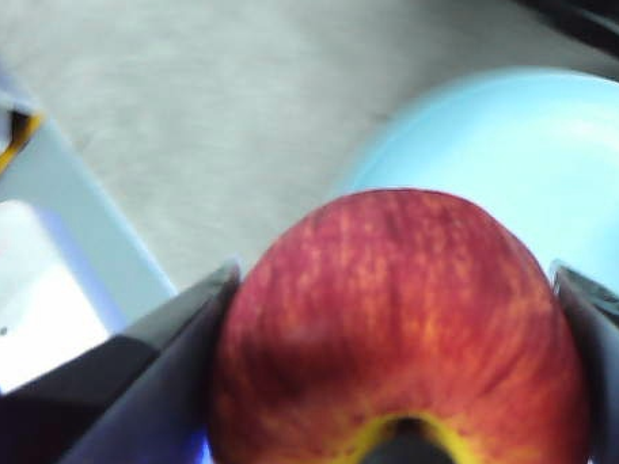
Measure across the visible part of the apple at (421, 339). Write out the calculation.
Actual size ≈ 5.9 cm
Edge pixels: (219, 339), (572, 339)
Apparent size = 572 - 219 = 353 px
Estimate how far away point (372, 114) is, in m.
0.33
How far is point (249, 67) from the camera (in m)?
0.36
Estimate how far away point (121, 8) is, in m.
0.42
